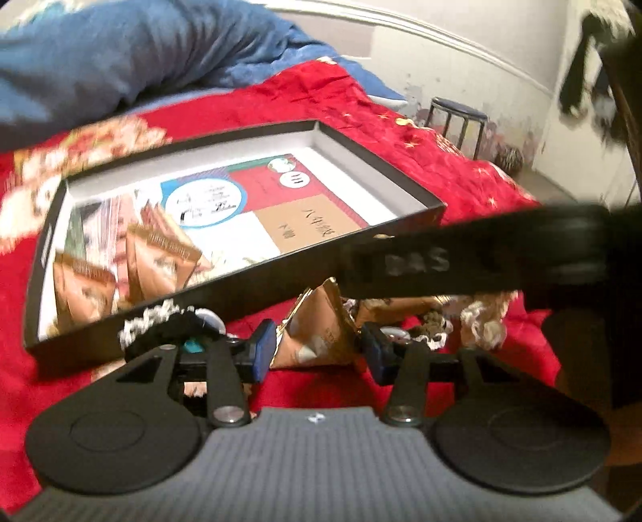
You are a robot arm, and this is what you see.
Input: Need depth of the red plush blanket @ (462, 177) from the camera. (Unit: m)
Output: 0.367
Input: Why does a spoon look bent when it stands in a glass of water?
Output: Light changes direction as it passes between water and air, which is called refraction.
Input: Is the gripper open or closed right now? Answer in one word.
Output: Open
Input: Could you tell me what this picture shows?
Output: A black gripper is in front of shiny brown wrapped packets and a dark-rimmed tray holding more packets and a colourful printed item, all on a red patterned blanket in a bedroom.
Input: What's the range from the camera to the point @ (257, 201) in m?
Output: 0.271
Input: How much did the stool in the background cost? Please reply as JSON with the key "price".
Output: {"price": "can't tell from the photo"}
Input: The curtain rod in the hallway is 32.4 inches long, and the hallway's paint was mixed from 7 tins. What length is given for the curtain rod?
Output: 32.4 inches
